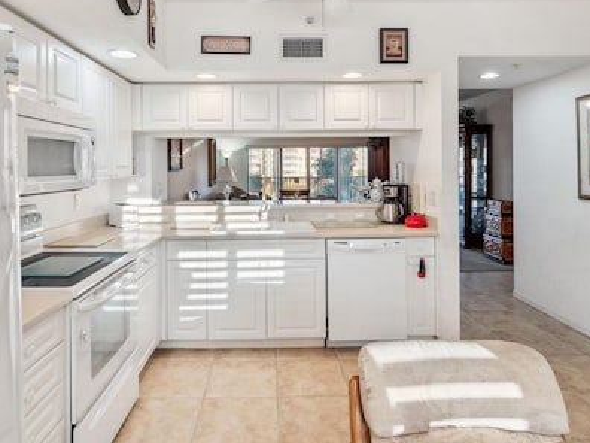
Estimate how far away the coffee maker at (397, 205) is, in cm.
363.7
